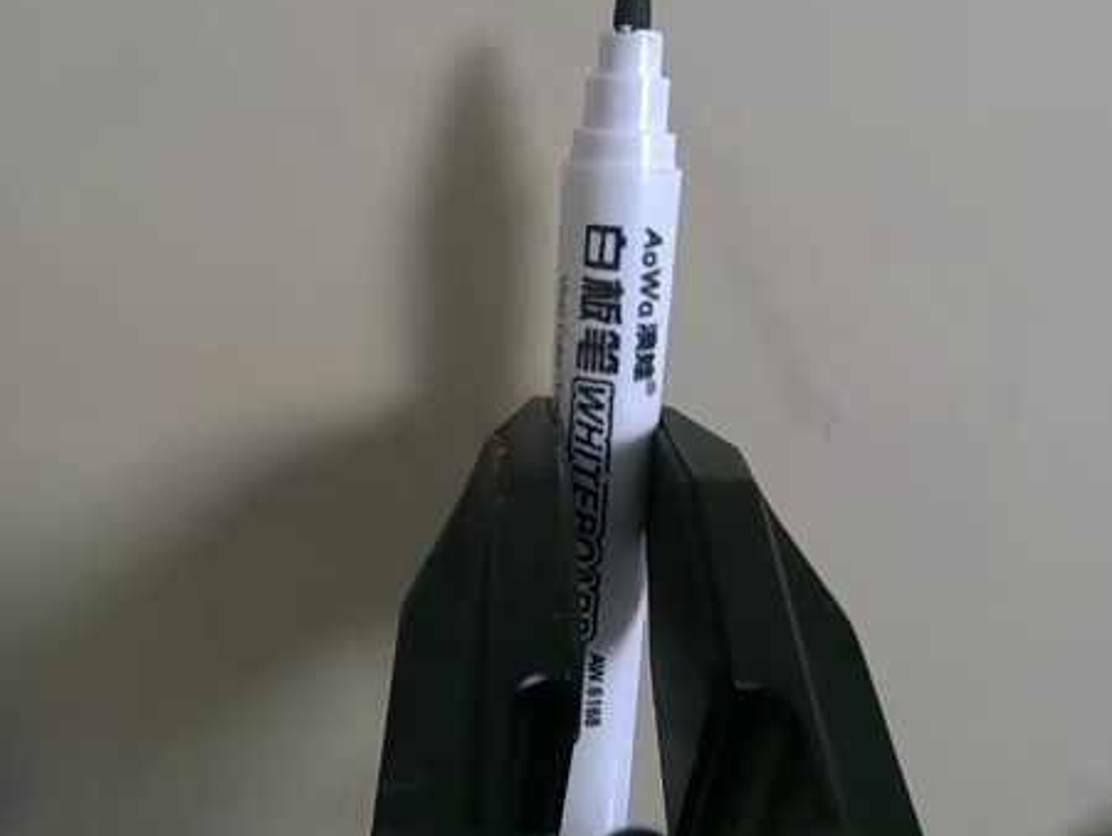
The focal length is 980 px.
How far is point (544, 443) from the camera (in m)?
0.111
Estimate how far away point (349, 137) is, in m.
0.131
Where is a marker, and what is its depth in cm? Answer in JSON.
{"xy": [621, 174], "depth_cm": 10.6}
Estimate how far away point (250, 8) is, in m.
0.126
